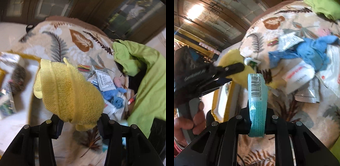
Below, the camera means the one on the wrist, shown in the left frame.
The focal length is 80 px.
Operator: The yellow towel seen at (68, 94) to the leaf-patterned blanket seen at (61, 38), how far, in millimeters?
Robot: About 302 mm, straight-line.
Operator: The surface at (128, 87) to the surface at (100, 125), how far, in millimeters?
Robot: About 388 mm, straight-line.
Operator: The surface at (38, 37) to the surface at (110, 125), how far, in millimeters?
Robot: About 351 mm, straight-line.
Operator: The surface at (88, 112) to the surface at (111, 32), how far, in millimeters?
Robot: About 1016 mm, straight-line.
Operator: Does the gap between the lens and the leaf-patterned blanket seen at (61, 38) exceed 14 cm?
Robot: yes
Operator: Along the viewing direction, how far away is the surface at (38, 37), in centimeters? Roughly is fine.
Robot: That's 24 cm.
